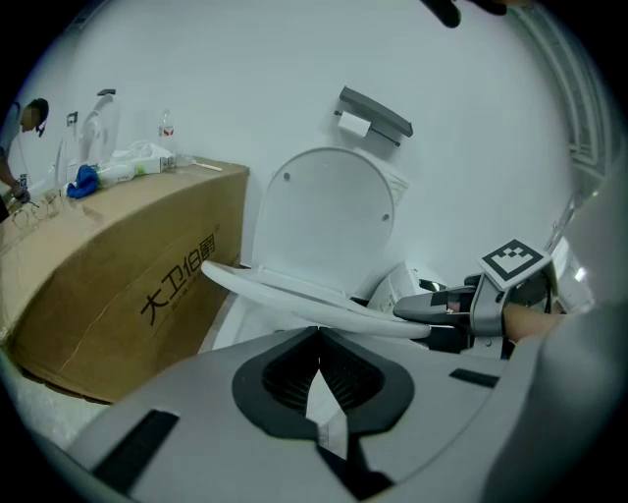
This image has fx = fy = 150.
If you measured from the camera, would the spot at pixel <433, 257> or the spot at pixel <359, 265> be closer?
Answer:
the spot at pixel <359, 265>
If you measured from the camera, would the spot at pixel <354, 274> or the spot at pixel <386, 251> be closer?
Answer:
the spot at pixel <354, 274>
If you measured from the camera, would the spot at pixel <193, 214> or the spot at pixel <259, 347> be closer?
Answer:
the spot at pixel <259, 347>
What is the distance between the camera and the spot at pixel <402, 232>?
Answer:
718 mm
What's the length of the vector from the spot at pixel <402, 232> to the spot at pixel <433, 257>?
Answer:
328 mm
